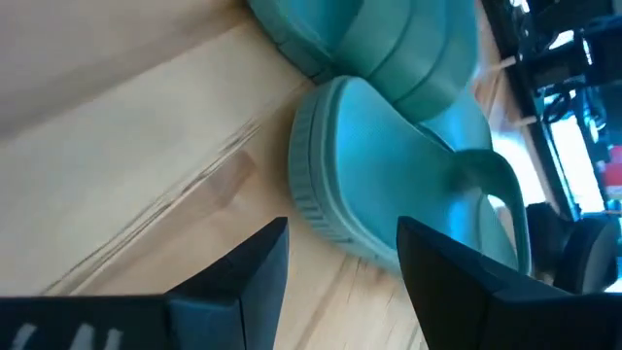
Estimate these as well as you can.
distance from camera to the spot at 396,112: 0.179 m
camera depth of the spot at 87,97: 0.103 m
the spot at 524,72 camera distance: 0.491 m
distance camera to the spot at 123,124: 0.109 m
